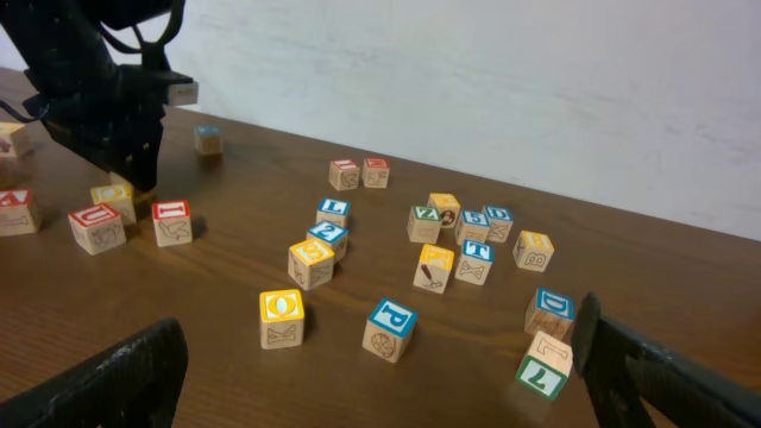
**Question:** I'm curious how wide the numbered cube at (389, 326) is.
[A] 0.3 inches
[B] 0.8 inches
[C] 1.3 inches
[D] 0.5 inches
**Answer:** C

**Question:** What's the camera's distance to the green block at (538, 375)?
[A] 17.7 inches
[B] 11.2 inches
**Answer:** B

**Question:** Need depth of the numbered cube at (389, 326) from the camera.
[A] 6.8 inches
[B] 17.7 inches
[C] 4.2 inches
[D] 10.9 inches
**Answer:** D

